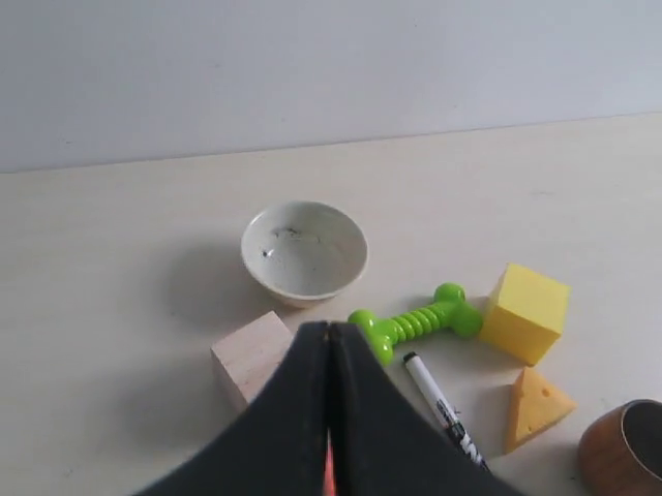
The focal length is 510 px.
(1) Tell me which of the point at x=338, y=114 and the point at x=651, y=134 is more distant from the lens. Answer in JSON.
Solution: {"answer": "point at x=651, y=134"}
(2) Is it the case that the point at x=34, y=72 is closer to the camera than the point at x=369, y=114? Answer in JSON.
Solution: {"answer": true}
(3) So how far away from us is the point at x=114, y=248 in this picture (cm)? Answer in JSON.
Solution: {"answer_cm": 54.1}
